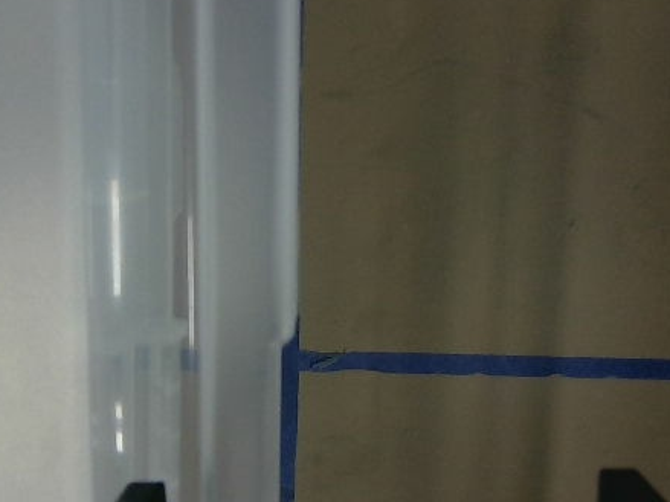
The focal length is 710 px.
How distant is point <249, 167> from point <367, 25>? I need it in centimeters. Leave out the unit.
7.7
Any idea how far point <188, 386> is from point <353, 420>? I need it in centimeters. Leave out the unit.
7.6
Give me the range from the camera to point <585, 334>. I need it in centimeters. Leave out the unit.
32.2
Checking: how far is point <353, 420> from my camera right now? I need it in centimeters. Leave out the unit.
32.7
Let me know whether point <420, 98> is farther from the camera than 70 cm. (Y/N)
N
Where along the depth axis is point <367, 25>, counting from the camera? I need it in centimeters. Leave out the unit.
29.3
